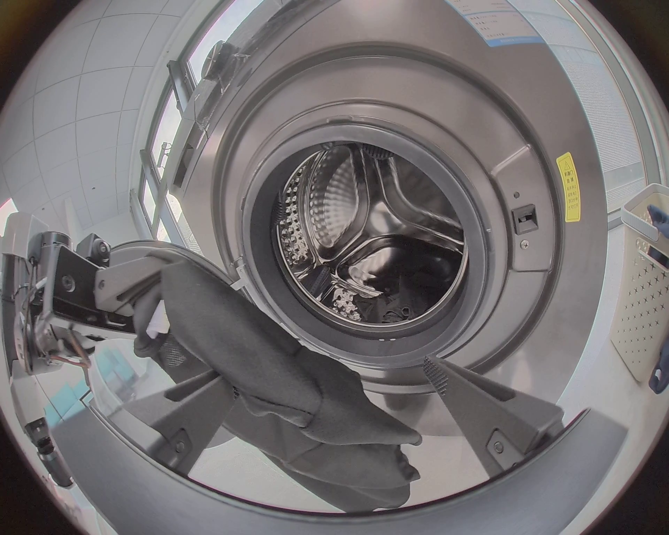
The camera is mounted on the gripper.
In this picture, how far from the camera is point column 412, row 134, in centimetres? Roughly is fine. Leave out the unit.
12
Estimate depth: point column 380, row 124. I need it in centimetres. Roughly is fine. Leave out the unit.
12
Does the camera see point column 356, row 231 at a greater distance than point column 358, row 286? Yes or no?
No.
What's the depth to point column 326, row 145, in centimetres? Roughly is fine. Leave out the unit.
16
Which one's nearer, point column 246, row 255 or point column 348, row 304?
point column 246, row 255
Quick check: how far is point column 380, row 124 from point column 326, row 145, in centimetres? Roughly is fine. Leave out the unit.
6
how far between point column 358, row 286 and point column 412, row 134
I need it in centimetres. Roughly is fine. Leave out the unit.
49
